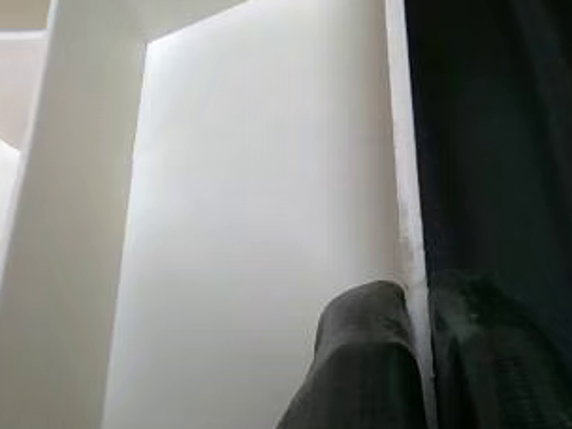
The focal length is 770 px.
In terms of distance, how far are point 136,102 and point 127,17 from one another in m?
0.021

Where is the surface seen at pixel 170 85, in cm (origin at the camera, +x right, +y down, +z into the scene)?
(-2.7, -3.1, 19.0)

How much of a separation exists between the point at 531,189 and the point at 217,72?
0.259 feet

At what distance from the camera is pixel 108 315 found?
0.156 meters

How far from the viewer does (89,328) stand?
15.0 centimetres

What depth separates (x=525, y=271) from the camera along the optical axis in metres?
0.162

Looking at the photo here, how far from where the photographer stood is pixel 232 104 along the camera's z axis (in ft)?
0.596

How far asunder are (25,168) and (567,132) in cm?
11.9

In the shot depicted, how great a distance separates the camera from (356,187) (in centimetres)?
16.2

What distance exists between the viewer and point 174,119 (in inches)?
7.25

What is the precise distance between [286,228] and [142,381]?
42mm

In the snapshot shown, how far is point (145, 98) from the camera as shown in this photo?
7.48 inches

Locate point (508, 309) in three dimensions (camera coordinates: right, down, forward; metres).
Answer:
(0.023, 0.010, 0.077)

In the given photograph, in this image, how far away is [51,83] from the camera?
0.530ft

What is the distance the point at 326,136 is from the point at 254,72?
26 mm

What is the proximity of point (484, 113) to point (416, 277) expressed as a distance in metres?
0.105

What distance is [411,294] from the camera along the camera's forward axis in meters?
0.089

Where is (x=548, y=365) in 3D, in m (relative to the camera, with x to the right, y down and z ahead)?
(0.024, 0.014, 0.067)
